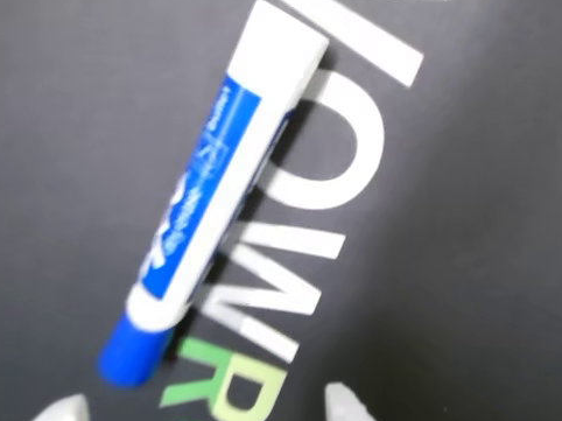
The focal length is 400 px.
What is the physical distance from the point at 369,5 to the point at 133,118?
0.068 meters

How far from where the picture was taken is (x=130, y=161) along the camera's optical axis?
11.9 centimetres

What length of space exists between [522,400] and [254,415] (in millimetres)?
92

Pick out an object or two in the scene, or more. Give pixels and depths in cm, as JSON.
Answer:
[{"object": "white lettering", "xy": [315, 186], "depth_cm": 11.4}, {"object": "dark mat", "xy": [536, 279], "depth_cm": 11.5}, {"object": "blue marker", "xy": [213, 212], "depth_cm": 10.2}]

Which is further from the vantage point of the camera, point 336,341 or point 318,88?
point 336,341

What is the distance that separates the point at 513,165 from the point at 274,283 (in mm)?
76

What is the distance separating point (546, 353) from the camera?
123 mm

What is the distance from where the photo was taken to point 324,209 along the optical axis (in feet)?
0.380

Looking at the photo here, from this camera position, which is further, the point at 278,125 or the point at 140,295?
the point at 140,295

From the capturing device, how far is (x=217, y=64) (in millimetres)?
106

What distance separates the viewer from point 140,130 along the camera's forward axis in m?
0.115

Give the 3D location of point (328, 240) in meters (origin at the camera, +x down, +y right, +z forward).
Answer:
(0.009, 0.014, 0.119)

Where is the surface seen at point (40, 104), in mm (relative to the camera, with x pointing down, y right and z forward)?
(-29, -67, 116)

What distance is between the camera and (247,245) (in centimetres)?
12.3

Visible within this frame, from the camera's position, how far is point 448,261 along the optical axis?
0.382 ft

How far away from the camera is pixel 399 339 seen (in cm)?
12.8

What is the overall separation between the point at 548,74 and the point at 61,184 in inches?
5.35
